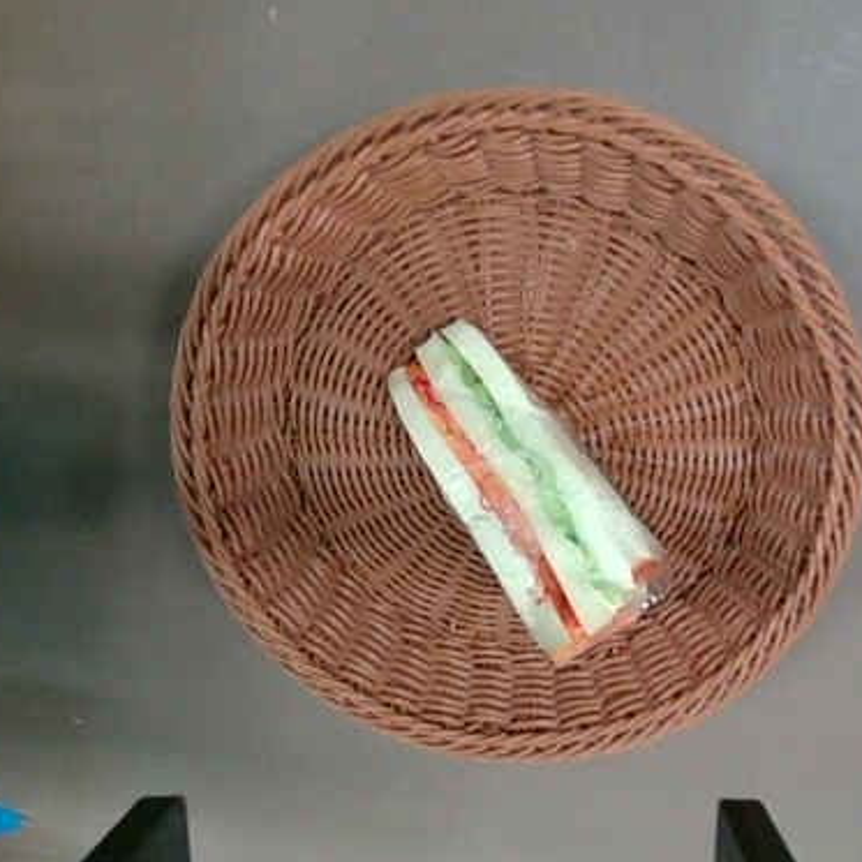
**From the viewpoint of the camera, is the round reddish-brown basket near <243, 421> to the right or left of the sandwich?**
left

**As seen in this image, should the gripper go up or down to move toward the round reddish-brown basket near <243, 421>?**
up

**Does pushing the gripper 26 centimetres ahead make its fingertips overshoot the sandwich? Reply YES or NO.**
YES

